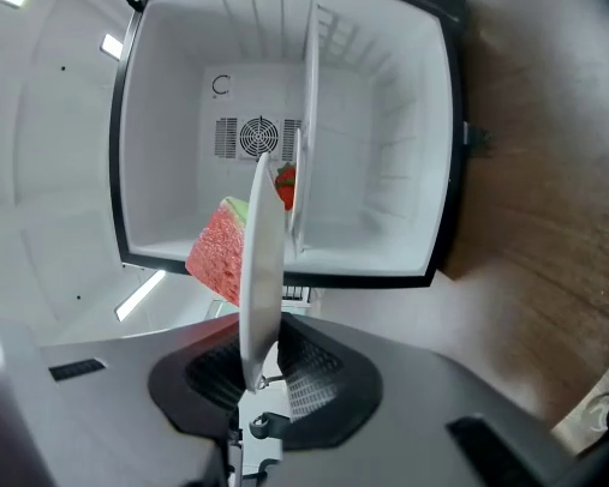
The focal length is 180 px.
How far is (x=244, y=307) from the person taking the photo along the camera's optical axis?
0.072 m

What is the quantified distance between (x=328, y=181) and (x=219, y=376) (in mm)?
389

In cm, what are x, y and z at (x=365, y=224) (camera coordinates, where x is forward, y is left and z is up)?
(40.0, -13.7, 4.0)

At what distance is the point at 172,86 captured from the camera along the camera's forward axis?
0.612ft

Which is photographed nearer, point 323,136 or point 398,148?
point 398,148

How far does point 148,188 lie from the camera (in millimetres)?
200

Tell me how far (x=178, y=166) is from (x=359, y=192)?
0.386 metres

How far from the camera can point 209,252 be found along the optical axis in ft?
0.367

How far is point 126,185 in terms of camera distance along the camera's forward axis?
0.518 ft

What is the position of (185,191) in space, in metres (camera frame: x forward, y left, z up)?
(0.303, 0.237, 0.103)

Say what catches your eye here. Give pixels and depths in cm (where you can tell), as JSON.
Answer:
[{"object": "watermelon", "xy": [216, 254], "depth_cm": 11.2}, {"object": "plate", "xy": [261, 281]}]

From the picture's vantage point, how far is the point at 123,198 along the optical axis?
0.159 m

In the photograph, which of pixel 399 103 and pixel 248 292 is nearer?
pixel 248 292

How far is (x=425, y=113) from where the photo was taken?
0.678 ft

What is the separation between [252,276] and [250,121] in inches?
14.70

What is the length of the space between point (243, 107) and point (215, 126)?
2.89 inches

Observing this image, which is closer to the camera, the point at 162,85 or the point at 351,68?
the point at 162,85

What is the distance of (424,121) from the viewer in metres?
0.213
